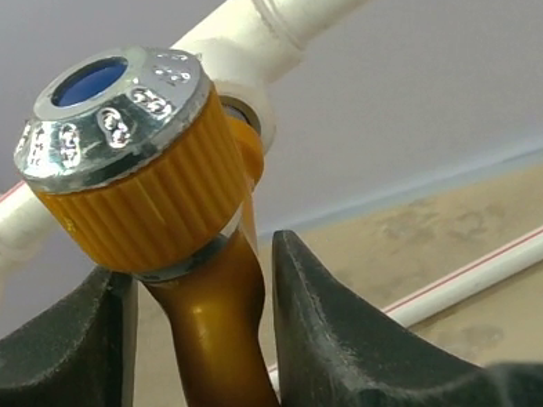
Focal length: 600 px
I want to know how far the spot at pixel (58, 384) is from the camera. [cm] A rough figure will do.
Depth: 7 cm.
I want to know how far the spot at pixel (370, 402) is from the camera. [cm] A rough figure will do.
Depth: 6 cm.
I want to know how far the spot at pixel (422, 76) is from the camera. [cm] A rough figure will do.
Depth: 61 cm.
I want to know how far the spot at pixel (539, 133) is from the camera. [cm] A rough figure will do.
Depth: 62 cm.
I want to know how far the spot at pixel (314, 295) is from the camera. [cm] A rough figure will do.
Depth: 10 cm.
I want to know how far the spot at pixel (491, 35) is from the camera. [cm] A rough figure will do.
Depth: 56 cm.
